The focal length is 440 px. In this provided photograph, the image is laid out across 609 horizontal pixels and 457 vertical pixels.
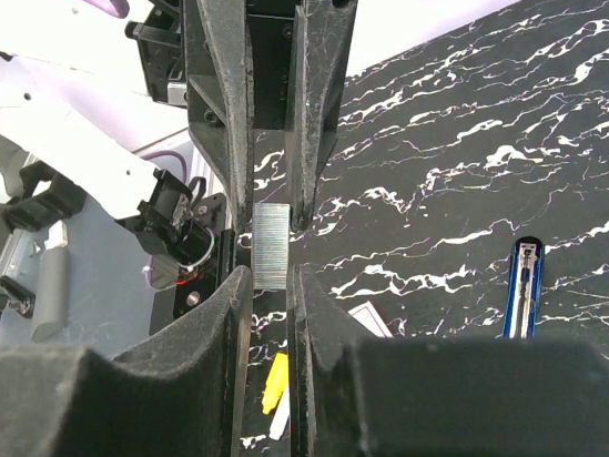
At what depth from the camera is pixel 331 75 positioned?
145mm

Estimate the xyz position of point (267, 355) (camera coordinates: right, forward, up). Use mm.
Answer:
(-41, 490, -142)

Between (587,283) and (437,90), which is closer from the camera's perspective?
(587,283)

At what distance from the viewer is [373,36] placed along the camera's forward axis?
68.7 centimetres

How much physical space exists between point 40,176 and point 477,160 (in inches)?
32.24

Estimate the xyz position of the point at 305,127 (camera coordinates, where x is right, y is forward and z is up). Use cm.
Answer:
(0.0, 13.9, 3.2)

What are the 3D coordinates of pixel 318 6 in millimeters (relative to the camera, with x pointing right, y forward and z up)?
(5, 147, 76)

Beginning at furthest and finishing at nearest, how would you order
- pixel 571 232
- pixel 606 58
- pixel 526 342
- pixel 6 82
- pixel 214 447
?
pixel 606 58 → pixel 571 232 → pixel 6 82 → pixel 214 447 → pixel 526 342

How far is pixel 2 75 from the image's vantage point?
377 millimetres

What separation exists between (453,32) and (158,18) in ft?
1.641

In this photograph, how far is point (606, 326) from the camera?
36.4cm

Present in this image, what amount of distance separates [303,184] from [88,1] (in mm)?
253

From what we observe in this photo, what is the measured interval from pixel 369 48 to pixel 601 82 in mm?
334

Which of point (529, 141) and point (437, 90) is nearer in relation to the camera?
point (529, 141)

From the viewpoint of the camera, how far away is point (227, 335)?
85 mm

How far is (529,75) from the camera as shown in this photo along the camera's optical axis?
53.6 cm

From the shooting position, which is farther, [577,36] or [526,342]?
[577,36]

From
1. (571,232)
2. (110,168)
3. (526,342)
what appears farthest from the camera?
(110,168)

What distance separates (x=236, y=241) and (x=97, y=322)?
0.257 meters

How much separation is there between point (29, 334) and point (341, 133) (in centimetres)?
60.6

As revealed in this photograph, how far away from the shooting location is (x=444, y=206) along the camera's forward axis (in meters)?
0.492

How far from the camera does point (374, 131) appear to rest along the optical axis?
601mm

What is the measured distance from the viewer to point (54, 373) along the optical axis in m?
0.032
